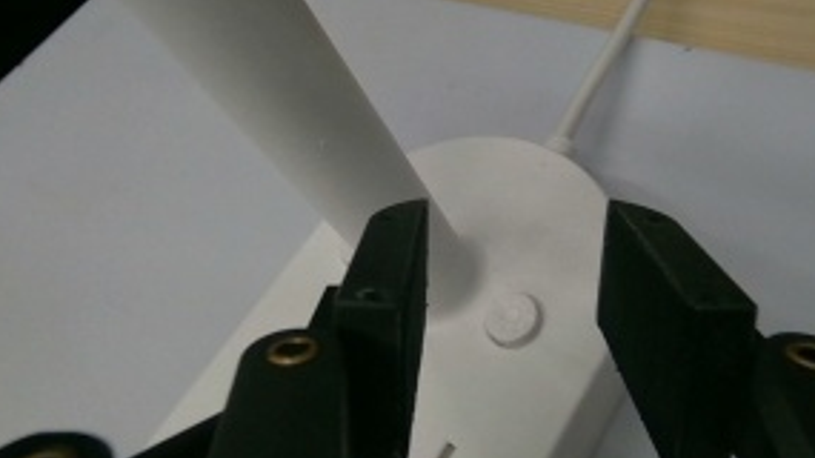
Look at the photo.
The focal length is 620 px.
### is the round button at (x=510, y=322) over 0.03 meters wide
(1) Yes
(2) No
2

